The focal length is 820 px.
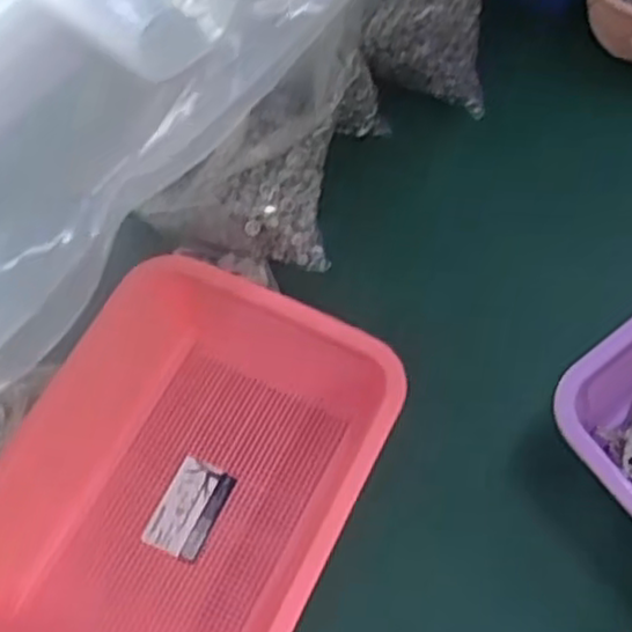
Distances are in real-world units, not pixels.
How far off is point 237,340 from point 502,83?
14.54 inches

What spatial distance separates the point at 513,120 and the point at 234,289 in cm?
34.9

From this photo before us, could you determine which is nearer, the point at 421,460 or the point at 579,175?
the point at 421,460

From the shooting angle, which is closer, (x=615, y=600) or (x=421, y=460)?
(x=615, y=600)

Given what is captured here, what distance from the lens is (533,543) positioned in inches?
23.03

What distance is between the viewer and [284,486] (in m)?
0.630

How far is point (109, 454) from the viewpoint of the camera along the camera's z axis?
2.079 ft

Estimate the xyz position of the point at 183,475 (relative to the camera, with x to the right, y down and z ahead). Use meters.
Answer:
(-0.099, 0.120, 0.635)

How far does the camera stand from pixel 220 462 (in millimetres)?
637

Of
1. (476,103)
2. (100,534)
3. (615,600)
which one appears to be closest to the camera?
(615,600)

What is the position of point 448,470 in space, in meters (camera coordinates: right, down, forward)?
(0.101, 0.118, 0.624)

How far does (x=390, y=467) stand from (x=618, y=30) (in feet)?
1.523

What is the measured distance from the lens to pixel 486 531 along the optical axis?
597 mm

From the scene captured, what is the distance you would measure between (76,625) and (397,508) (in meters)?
0.235

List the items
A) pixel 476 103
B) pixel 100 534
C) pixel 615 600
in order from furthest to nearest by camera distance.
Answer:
pixel 476 103 > pixel 100 534 > pixel 615 600

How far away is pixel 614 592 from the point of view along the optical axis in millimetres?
558

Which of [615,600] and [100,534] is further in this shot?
[100,534]

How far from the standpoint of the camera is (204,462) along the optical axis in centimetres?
63.8

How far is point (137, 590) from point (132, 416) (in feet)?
0.416

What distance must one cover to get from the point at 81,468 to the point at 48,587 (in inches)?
3.38

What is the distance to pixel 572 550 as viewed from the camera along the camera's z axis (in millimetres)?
575

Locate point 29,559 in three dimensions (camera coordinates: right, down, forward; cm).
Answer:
(-19.9, 17.0, 59.5)

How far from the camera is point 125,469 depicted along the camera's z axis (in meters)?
0.631
